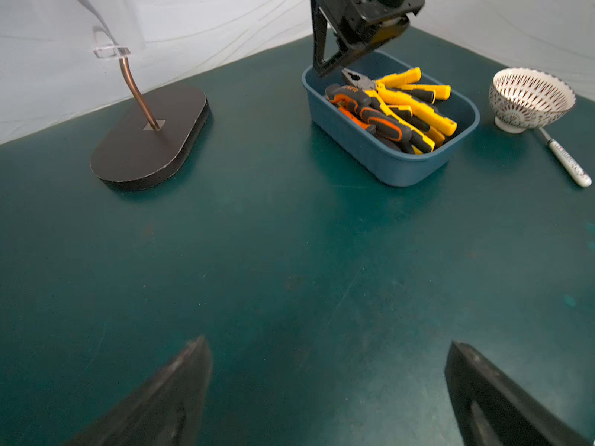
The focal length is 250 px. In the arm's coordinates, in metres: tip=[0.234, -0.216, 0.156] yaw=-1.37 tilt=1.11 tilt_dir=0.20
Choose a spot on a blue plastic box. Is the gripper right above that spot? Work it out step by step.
Blue plastic box: pixel (401, 169)
Where the gripper would land: (327, 388)
Offset right in the image ≈ 0.089 m
Offset up in the image ≈ 0.212 m
Image right, in the arm's axes = (cos(yaw), sin(yaw)) = (cos(-1.37), sin(-1.37)) = (0.199, -0.980)
Image up, in the arm's axes = (-sin(yaw), cos(yaw)) = (0.980, 0.199)
Move = offset right × image right + offset up × image up = 0.089 × (0.199, -0.980) + 0.212 × (0.980, 0.199) = (0.225, -0.045) m
Target = tip + move = (0.234, -0.216) + (0.225, -0.045) = (0.459, -0.261) m
Distance to move = √(0.225² + (-0.045)²) = 0.229 m
Lined up (within 0.02 m)? 0.229 ≥ 0.02, so no
